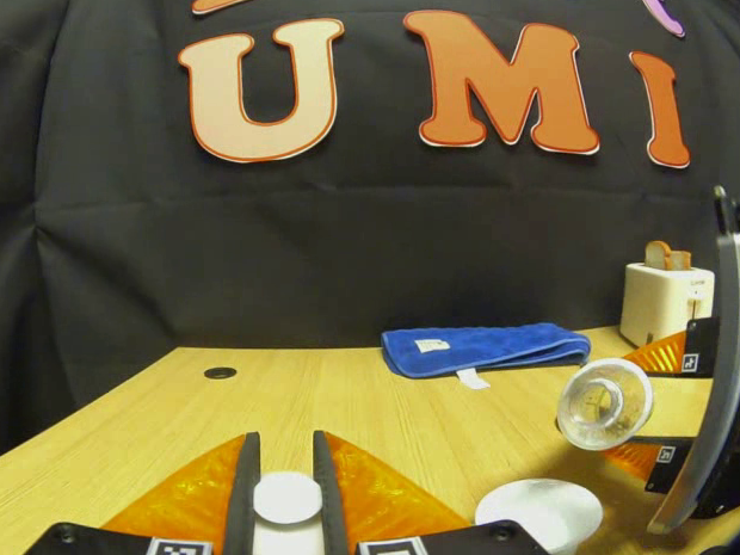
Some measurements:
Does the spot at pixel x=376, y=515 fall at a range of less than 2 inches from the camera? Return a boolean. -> false
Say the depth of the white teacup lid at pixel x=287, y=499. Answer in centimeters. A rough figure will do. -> 10 centimeters
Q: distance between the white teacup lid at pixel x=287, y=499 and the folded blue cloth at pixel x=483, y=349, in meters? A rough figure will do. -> 0.56 meters
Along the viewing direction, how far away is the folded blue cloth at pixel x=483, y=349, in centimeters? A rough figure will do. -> 61 centimeters
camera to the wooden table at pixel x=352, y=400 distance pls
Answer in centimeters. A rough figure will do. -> 49 centimeters
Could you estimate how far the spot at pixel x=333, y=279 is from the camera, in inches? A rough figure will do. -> 26 inches
